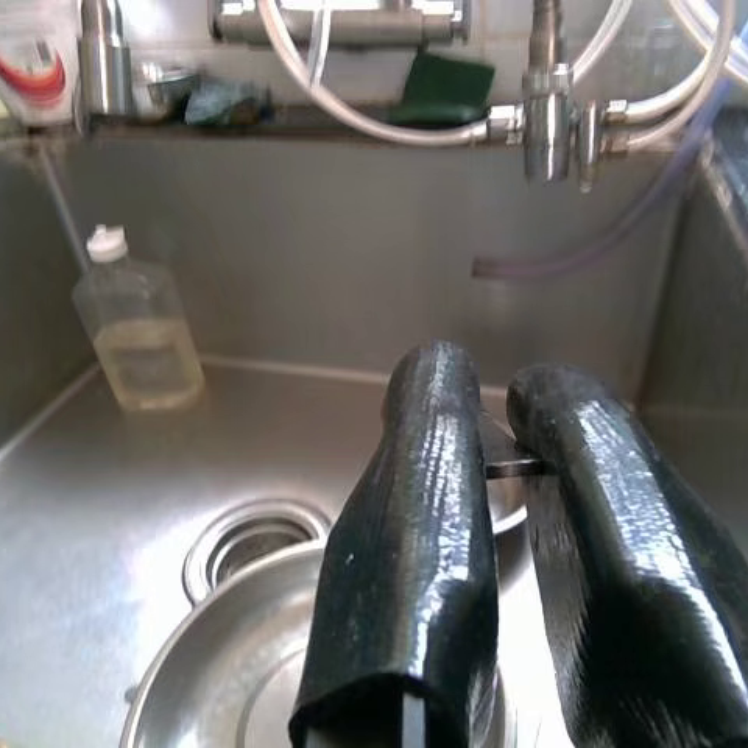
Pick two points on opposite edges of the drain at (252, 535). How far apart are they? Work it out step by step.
True size ≈ 9.8 cm
Endpoints: (182, 573), (309, 506)
Apparent size = sqrt((309 - 182)^2 + (573 - 506)^2) = 144 px
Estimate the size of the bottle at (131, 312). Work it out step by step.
True size ≈ 17.2 cm
Endpoints: (96, 227), (172, 409)
Apparent size = sqrt((172 - 96)^2 + (409 - 227)^2) = 197 px
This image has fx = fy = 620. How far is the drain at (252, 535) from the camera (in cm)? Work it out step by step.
Depth = focal length * true size / apparent size = 620 * 9.8 / 144 = 42.2 cm
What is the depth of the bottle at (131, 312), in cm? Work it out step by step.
Depth = focal length * true size / apparent size = 620 * 17.2 / 197 = 54.1 cm
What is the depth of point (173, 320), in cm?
53.2
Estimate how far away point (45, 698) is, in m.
0.365
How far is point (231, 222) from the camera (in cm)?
52.3
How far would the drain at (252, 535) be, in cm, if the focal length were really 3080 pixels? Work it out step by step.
Depth = focal length * true size / apparent size = 3080 * 9.8 / 144 = 209.6 cm
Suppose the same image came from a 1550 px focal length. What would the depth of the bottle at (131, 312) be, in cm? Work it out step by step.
Depth = focal length * true size / apparent size = 1550 * 17.2 / 197 = 135.3 cm
